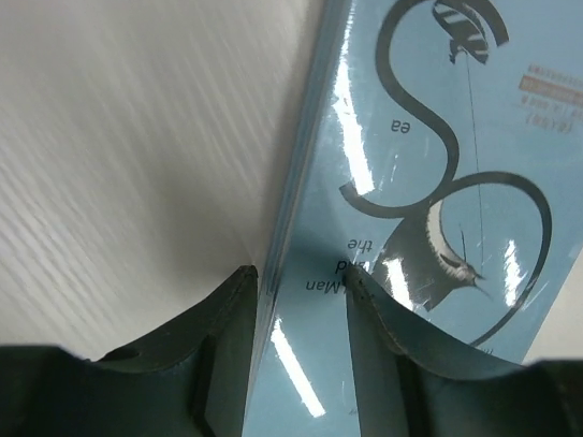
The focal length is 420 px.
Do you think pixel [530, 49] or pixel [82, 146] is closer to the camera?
pixel [82, 146]

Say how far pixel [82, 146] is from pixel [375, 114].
about 8.5 cm

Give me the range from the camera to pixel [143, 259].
about 13.5 cm

